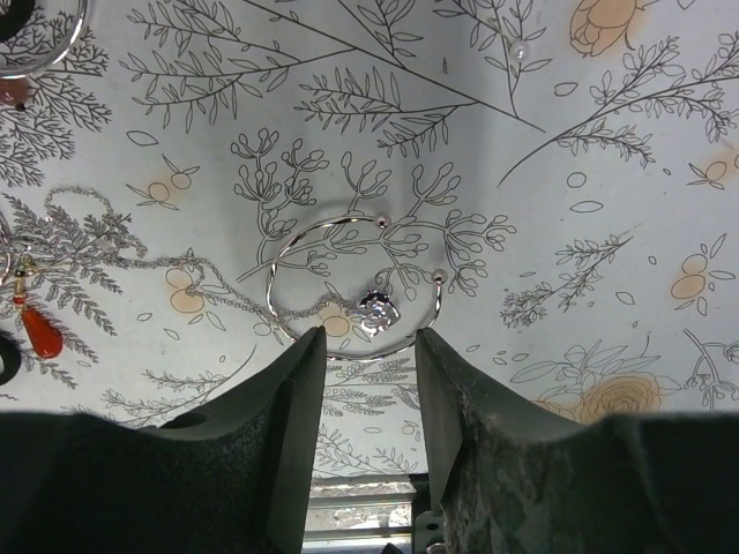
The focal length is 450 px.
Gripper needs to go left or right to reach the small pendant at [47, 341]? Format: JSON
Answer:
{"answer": "left"}
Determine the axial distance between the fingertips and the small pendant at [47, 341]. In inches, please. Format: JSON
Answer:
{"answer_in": 0.5}
